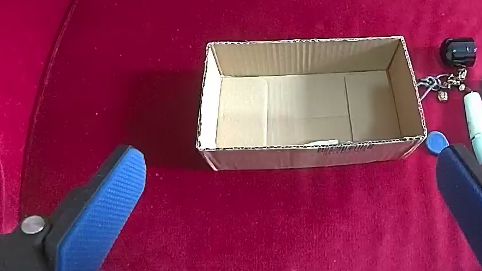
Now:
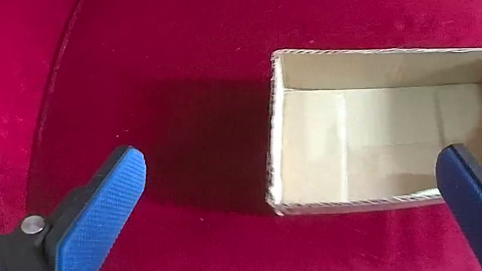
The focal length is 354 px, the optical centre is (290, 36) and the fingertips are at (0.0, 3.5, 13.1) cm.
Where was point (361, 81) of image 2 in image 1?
[279, 67]
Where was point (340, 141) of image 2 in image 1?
[263, 115]
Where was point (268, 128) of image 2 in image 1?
[200, 96]
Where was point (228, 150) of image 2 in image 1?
[178, 122]
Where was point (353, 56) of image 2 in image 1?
[269, 47]
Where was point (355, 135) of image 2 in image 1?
[276, 110]
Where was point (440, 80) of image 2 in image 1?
[350, 67]
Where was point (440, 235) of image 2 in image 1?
[348, 192]
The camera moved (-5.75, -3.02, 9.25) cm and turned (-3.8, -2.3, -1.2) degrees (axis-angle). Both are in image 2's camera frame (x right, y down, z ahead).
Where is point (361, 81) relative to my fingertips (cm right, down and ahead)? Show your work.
Same point in image 1: (279, 67)
Lens distortion: small
With the camera's turn undone = (279, 67) rotated by (3.8, 2.3, 1.2) degrees = (293, 43)
Parallax in x = 293 - 361 = -68 px
Pixels from centre = 293 - 290 = 3 px
Depth = (focal length * move right - pixels from centre * move ahead) / parallax = (354 * (-5.75) - 3 * 9.25) / (-68) = (-2035.5 - 27.75) / (-68) = -2063.25 / (-68) = 30.3 cm
Right of the camera = (x - centre x) * depth / focal length = (361 - 290) * 30.3 / 354 = 6.1 cm
Down from the camera = (y - centre y) * depth / focal length = (81 - 36) * 30.3 / 354 = 3.9 cm
Offset = (right, down, depth) - fingertips = (6.1, 3.9, 30.3) - (0.0, 3.5, 13.1) = (6.1, 0.4, 17.2) cm
Would closing now pinch that exact spot? no
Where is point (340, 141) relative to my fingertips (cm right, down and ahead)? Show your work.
Same point in image 1: (263, 115)
Lens distortion: small
With the camera's turn undone = (263, 115) rotated by (3.8, 2.3, 1.2) degrees = (276, 90)
Parallax in x = 276 - 340 = -64 px
Pixels from centre = 276 - 290 = -14 px
Depth = (focal length * move right - pixels from centre * move ahead) / parallax = (354 * (-5.75) - (-14) * 9.25) / (-64) = (-2035.5 - (-129.5)) / (-64) = -1906 / (-64) = 29.8 cm
Right of the camera: about 4.4 cm
Down from the camera: about 9.2 cm
Offset = (right, down, depth) - fingertips = (4.4, 9.2, 29.8) - (0.0, 3.5, 13.1) = (4.4, 5.7, 16.7) cm
Would closing now pinch that exact spot? no
